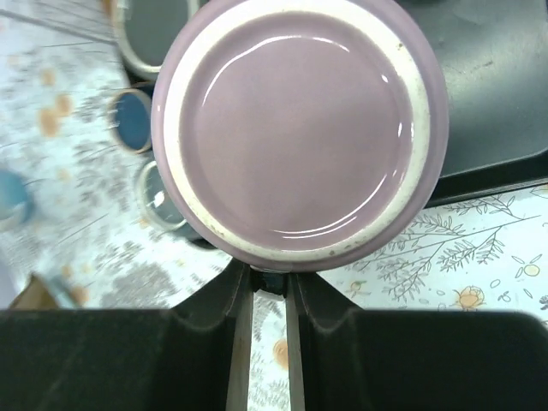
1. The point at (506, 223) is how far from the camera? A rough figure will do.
10 inches
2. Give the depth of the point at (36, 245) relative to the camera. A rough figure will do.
20 inches
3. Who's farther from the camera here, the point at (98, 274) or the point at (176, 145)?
the point at (98, 274)
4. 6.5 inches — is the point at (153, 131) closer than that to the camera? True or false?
true
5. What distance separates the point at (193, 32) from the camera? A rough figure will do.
3 inches
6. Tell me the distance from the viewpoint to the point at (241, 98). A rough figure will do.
4 inches
